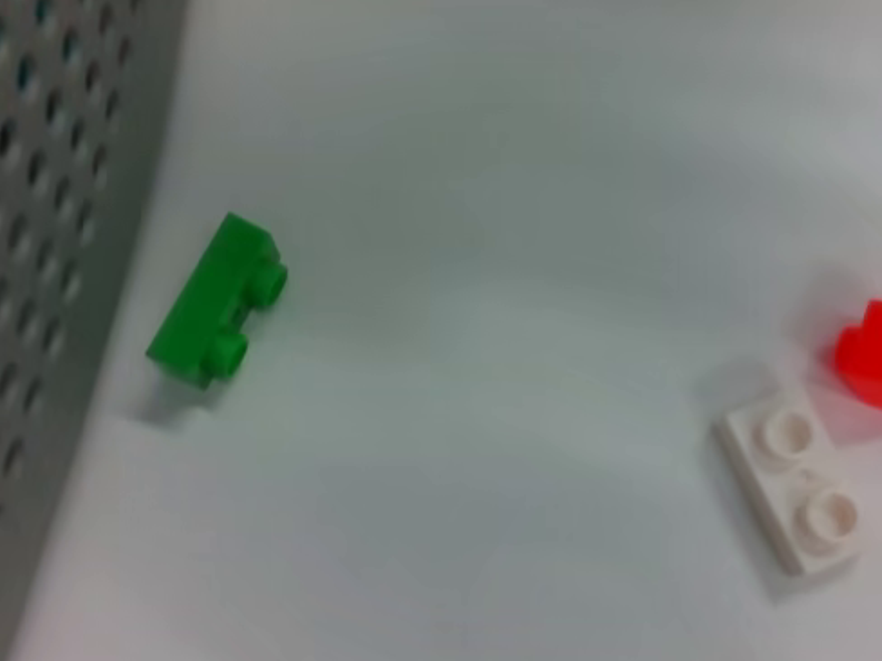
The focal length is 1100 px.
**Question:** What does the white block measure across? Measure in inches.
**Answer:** 0.7 inches.

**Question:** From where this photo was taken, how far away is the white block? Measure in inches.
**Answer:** 7.9 inches.

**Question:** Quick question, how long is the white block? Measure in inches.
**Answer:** 1.2 inches.

